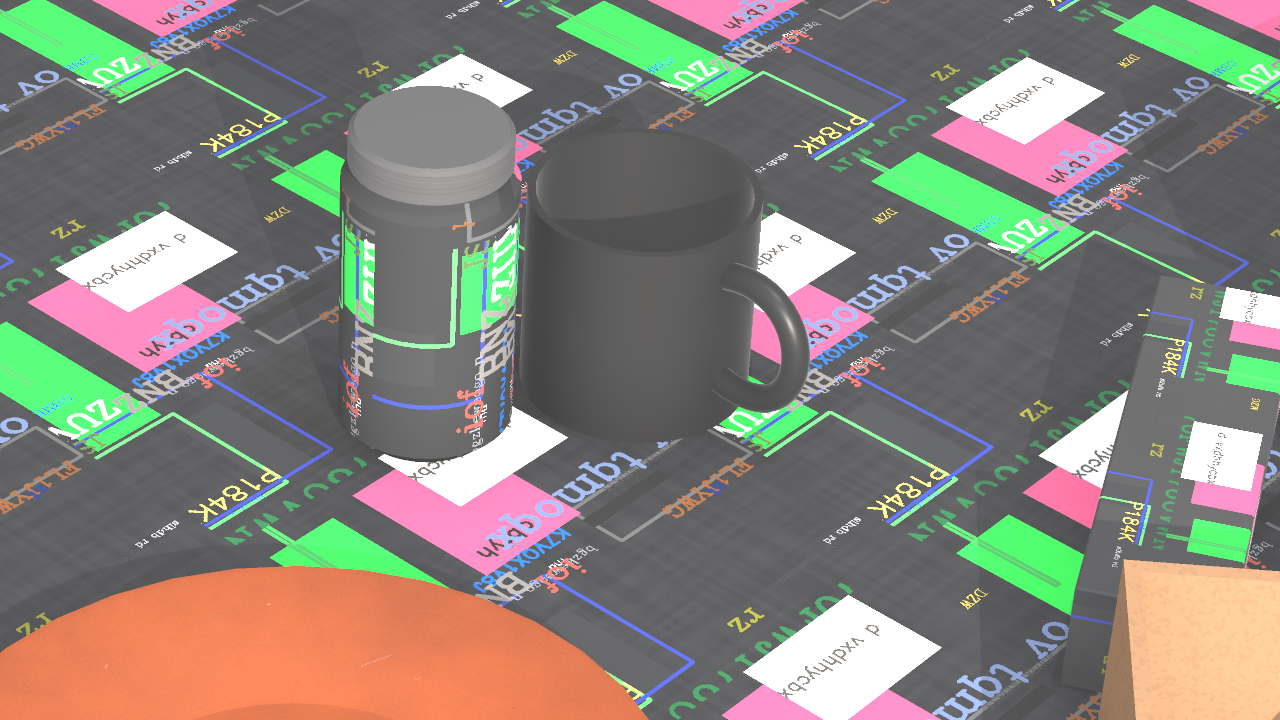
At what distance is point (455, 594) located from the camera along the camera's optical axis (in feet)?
4.058

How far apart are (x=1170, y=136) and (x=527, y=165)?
0.258 meters

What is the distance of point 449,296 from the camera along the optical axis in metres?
1.279

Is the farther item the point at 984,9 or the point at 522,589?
the point at 984,9

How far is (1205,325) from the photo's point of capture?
1.346 m

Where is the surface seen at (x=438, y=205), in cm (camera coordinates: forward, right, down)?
(126.0, -6.6, -5.1)

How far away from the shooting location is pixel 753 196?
1.334 m

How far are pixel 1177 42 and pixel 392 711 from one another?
53.8 centimetres

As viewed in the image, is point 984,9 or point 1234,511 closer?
point 1234,511

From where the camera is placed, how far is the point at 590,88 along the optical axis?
1.532 m

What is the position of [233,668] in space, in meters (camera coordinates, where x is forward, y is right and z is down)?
(1.217, -0.129, 0.098)

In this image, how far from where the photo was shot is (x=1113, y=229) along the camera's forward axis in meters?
1.468

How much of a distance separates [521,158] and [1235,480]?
34.5cm

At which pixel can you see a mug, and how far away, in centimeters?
(648,310), 130.8 centimeters

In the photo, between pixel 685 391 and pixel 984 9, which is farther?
pixel 984 9

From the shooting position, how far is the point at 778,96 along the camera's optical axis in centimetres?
153.4

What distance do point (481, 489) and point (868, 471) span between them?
135 mm

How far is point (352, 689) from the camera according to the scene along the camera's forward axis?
1.216m
